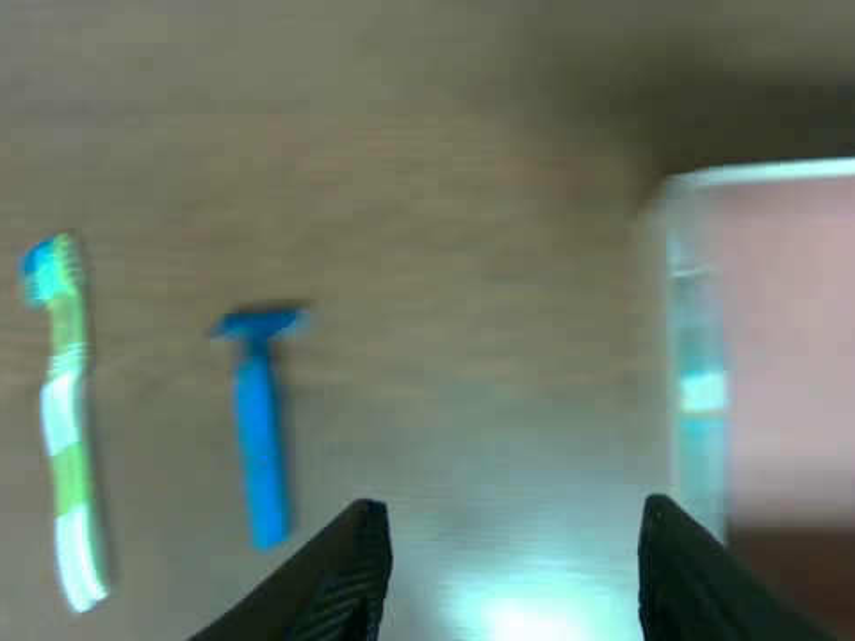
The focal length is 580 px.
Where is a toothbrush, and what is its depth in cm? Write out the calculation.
Position in the image: (54, 264)
Endpoints: (48, 238), (93, 606)
Apparent span = sqrt((93 - 48)^2 + (606 - 238)^2) = 371 px
True span ≈ 19.5 cm
Distance from the camera = focal length * true span / apparent span = 580 * 19.5 / 371 = 30.5 cm
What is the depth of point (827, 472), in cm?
26.4
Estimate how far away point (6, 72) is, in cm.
30.8
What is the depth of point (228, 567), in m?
0.29
